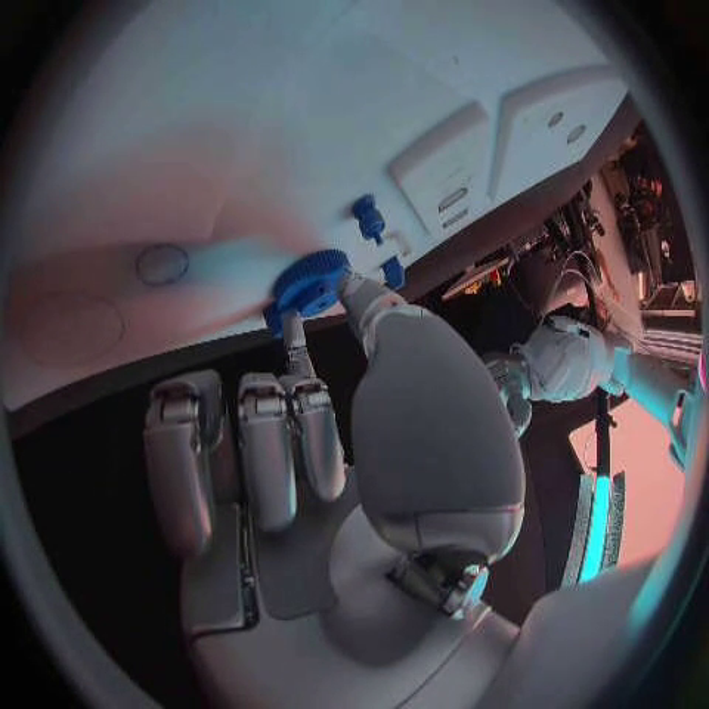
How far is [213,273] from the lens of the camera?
8.7 centimetres

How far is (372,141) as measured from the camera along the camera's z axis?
63 millimetres

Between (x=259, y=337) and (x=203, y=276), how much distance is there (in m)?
0.165

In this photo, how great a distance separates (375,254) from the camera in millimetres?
173

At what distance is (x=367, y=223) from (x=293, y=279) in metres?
0.056

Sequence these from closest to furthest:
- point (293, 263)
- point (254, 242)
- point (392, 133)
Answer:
point (392, 133) < point (254, 242) < point (293, 263)

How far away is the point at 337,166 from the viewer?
6.9cm

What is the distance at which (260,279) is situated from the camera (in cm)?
11.9

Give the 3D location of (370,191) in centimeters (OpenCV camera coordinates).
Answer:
(1.1, -6.9, 9.3)

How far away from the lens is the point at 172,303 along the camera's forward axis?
8.3 centimetres

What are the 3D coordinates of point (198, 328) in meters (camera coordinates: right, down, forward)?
(-0.112, -0.015, 0.123)

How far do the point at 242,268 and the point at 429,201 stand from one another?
119 mm

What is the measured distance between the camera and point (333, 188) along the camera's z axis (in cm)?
8.0

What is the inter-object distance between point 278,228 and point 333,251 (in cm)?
5.0

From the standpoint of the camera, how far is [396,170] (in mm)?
81

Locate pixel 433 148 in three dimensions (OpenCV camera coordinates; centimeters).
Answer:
(4.0, -7.7, 6.9)

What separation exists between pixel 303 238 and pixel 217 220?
0.167 feet

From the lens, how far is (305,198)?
0.078 m

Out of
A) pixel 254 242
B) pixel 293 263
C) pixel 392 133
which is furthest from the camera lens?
pixel 293 263

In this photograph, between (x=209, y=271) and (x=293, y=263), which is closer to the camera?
(x=209, y=271)

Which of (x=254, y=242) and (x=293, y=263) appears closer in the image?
(x=254, y=242)

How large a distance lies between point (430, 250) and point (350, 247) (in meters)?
0.138

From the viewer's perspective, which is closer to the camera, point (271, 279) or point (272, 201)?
point (272, 201)
